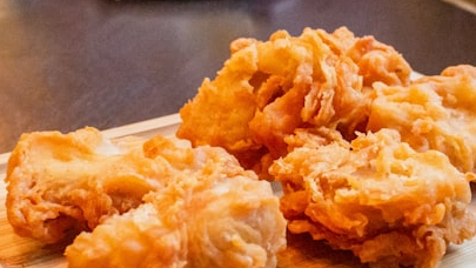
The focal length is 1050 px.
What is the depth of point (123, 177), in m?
0.359
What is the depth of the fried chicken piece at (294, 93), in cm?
41.6
